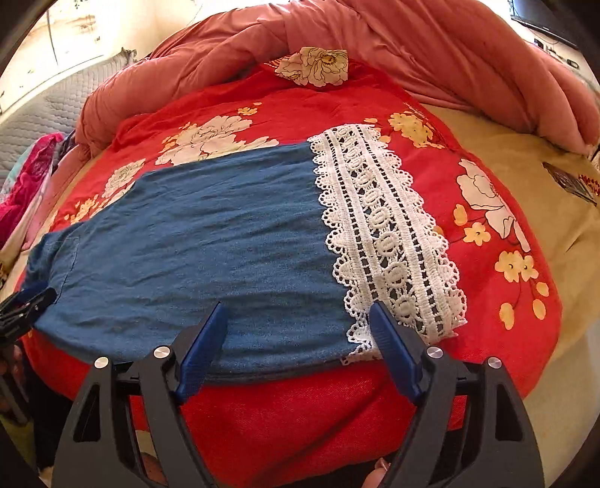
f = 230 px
[request] Taking 9.1 cm as the threshold, is point (422, 144) beyond it from the camera?
[reply] Yes.
[request] What is the distance between point (229, 69) and point (422, 144), measured point to point, in centimetres? Tell me briefly.
[reply] Just about 50.5 cm.
[request] Judging from the image, how far is point (110, 154) from point (169, 119), in centimetres? Tell me briefly.
[reply] Around 24.9 cm, point to point.
[request] Judging from the image, how far is point (178, 222) from point (360, 390), in centimetres? Tell me briefly.
[reply] Just about 18.3 cm.
[request] distance from camera to point (455, 380), in centimetres? Tell me briefly.
[reply] Its depth is about 5.2 cm.
